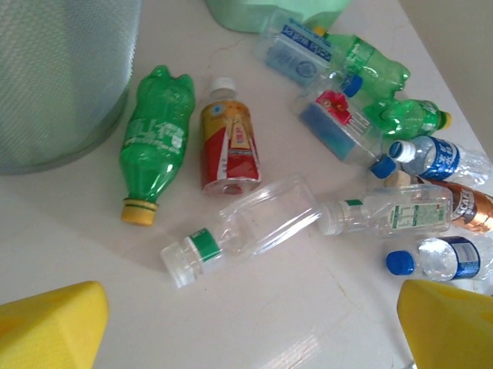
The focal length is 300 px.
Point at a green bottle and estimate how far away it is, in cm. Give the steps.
Location: (155, 138)
Endpoints: (124, 138), (184, 154)
Size in pixels = √((184 - 124)² + (154 - 138)²) = 62 px
Actual size ≈ 5.7 cm
Depth = focal length · actual size / size in pixels = 300 · 5.7 / 62 = 27.6 cm
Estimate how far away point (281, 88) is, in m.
0.432
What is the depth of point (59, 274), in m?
0.267
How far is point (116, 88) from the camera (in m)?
0.265
